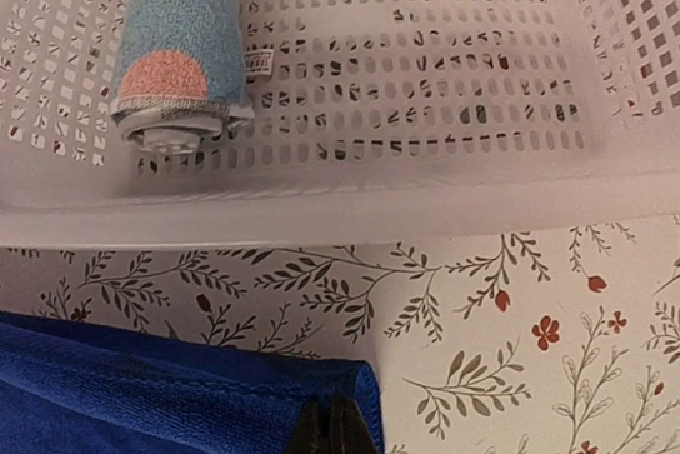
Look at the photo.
Before grasping the basket seen at (448, 50), what lateral and vertical alignment move is needed (mm)? A rough figure will do.
69 millimeters to the right, 66 millimeters up
Determine if the end effector, advanced 90 millimeters along its pointing direction, would still be short of the basket seen at (448, 50). Write 1 for yes and 0 for no.
1
